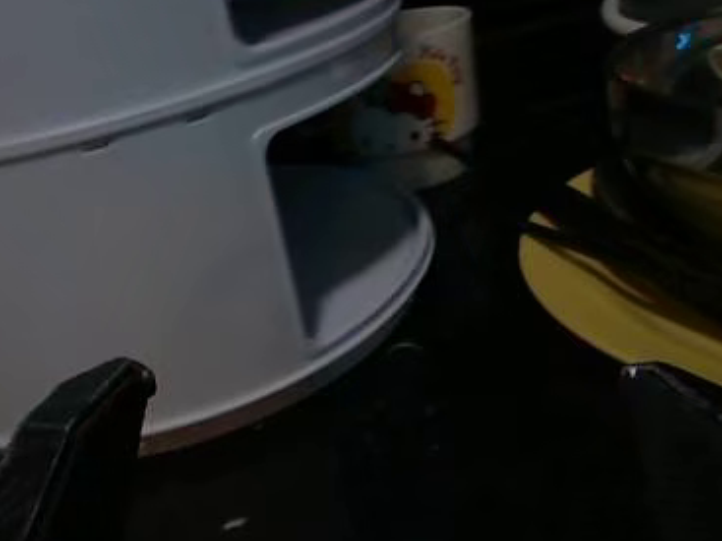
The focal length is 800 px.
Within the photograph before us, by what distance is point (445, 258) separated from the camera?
354 millimetres

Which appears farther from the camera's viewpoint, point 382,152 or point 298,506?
point 382,152

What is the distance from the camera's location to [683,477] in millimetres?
91

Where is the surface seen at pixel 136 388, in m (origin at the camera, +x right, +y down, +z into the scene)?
(-0.029, 0.015, 0.104)

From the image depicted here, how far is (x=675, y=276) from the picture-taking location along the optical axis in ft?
0.89

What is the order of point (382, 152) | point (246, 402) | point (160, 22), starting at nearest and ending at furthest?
point (160, 22), point (246, 402), point (382, 152)

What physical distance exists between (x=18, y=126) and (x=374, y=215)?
18.6cm

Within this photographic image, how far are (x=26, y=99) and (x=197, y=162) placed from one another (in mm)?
48

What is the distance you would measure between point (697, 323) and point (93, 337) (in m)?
0.19

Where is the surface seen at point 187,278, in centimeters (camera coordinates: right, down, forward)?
(-5.3, 0.2, 24.3)

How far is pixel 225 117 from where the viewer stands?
0.23 m

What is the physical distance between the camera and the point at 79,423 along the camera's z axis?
0.271ft

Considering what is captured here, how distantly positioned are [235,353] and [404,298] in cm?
7.6

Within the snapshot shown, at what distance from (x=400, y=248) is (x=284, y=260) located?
0.09 m

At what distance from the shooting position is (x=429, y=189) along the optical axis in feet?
1.40

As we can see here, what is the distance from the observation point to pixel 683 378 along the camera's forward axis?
0.317 feet

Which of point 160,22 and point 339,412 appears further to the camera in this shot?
point 339,412

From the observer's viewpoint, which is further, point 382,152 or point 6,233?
point 382,152

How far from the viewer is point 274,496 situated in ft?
0.78

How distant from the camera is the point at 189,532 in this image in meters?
0.23

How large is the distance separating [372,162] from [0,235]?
0.23m

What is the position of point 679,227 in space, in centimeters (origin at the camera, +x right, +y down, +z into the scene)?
(11.1, -1.5, 28.7)

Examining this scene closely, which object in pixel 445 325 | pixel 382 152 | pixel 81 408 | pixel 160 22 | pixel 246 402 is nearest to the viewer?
pixel 81 408
